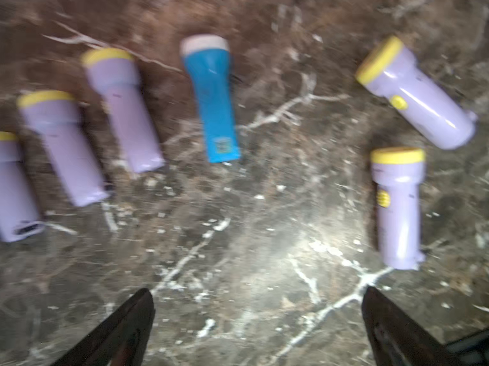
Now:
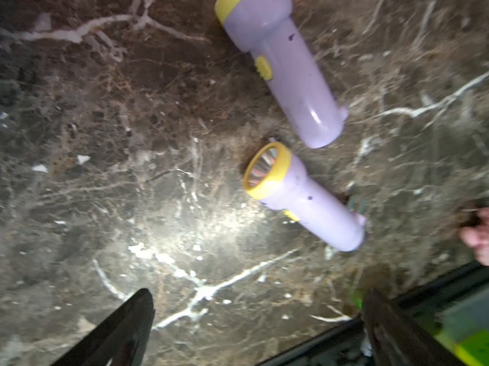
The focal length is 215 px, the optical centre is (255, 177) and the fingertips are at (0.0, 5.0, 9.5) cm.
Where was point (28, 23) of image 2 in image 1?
[252, 118]
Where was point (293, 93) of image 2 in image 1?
[426, 113]
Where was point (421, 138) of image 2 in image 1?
out of view
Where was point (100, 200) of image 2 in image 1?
[291, 212]
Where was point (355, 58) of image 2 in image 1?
[470, 70]
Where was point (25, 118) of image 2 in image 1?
[252, 169]
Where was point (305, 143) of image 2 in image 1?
[438, 147]
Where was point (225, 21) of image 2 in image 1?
[368, 83]
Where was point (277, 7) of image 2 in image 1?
[408, 64]
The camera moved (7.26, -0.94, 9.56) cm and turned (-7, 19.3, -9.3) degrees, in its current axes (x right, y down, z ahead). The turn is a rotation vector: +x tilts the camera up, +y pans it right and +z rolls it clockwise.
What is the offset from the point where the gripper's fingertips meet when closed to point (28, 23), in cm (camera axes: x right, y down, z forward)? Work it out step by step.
Match in image 1: (252, 118)
Lens distortion: small
Corrected for the turn = (252, 118) rotated by (7, -19.3, 9.3) degrees = (188, 78)
Disparity in x = 188 - 28 = 160 px
Pixels from centre = 188 - 255 = -67 px
Depth = (focal length · move right - pixels from centre · move ahead) / disparity = (215 · 7.26 - (-67) · 9.56) / 160 = (1560.9 - (-640.52)) / 160 = 2201.42 / 160 = 13.8 cm
Right of the camera ≈ -14.6 cm
Down from the camera ≈ -9.3 cm
From the fingertips = (right, down, depth) - fingertips = (-14.6, -9.3, 13.8) - (0.0, 5.0, 9.5) = (-14.6, -14.3, 4.3) cm
Between the fingers? no
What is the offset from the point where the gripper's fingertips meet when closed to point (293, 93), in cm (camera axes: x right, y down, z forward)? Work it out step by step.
Match in image 1: (426, 113)
Lens distortion: small
Corrected for the turn = (426, 113) rotated by (7, -19.3, 9.3) degrees = (342, 117)
Disparity in x = 342 - 293 = 49 px
Pixels from centre = 342 - 255 = 87 px
Depth = (focal length · move right - pixels from centre · move ahead) / disparity = (215 · 7.26 - 87 · 9.56) / 49 = (1560.9 - 831.72) / 49 = 729.18 / 49 = 14.9 cm
Right of the camera ≈ 2.7 cm
Down from the camera ≈ -5.5 cm
From the fingertips = (right, down, depth) - fingertips = (2.7, -5.5, 14.9) - (0.0, 5.0, 9.5) = (2.7, -10.5, 5.4) cm
Between the fingers? no
